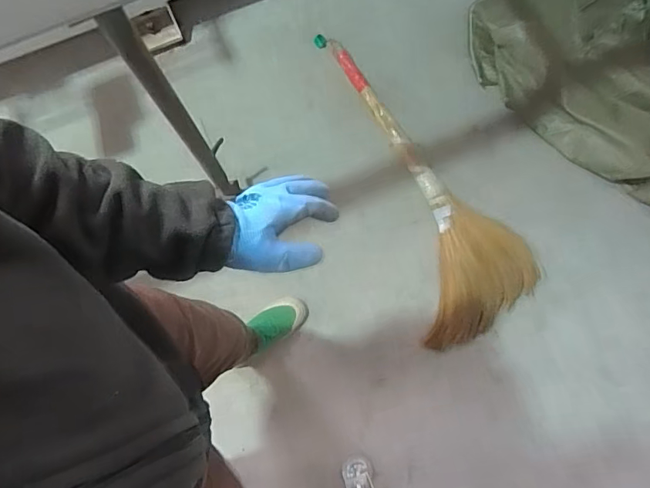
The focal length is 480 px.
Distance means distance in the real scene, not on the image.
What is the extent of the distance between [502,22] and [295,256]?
1.404 metres

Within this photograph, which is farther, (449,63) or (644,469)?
(449,63)

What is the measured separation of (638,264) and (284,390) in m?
1.128

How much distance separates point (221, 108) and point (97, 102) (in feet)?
1.340

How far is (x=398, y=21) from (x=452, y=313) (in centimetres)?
97.0

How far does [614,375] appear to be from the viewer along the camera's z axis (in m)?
1.347

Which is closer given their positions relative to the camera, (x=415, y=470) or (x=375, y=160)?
(x=415, y=470)

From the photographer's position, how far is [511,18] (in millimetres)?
1511

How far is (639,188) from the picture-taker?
1.425 meters

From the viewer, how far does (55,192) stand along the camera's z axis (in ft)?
1.215

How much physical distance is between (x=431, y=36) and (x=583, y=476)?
4.557 feet

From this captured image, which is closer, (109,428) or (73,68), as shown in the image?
(109,428)

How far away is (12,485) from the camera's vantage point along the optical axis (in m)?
0.199

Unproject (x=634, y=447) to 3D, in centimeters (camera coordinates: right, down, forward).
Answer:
(85.3, 55.9, 129.6)

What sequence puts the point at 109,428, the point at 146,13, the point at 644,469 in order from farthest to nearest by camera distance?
the point at 146,13
the point at 644,469
the point at 109,428

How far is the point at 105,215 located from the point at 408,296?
1092 mm

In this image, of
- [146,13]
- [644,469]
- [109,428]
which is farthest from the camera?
[146,13]

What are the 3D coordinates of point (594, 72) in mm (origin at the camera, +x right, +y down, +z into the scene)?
(829, -527, 1449)

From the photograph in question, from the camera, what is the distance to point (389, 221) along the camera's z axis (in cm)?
142.9

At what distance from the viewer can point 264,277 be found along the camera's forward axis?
4.564 ft

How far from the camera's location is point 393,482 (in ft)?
4.297

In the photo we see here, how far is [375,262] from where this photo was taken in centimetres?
141.5

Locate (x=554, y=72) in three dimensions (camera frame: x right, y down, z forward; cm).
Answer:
(69.4, -51.5, 142.5)
